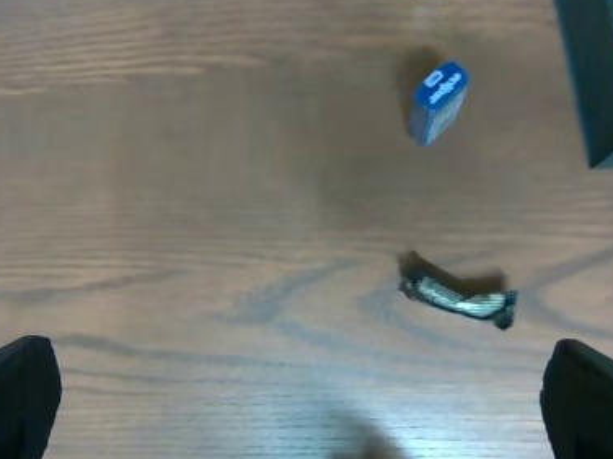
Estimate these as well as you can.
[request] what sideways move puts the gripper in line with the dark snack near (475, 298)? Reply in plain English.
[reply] From here, 13 cm to the right.
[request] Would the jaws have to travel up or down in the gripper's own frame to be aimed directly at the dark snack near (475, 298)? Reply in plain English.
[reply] Move down.
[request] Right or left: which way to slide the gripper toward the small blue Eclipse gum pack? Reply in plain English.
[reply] Going by the photo, right.
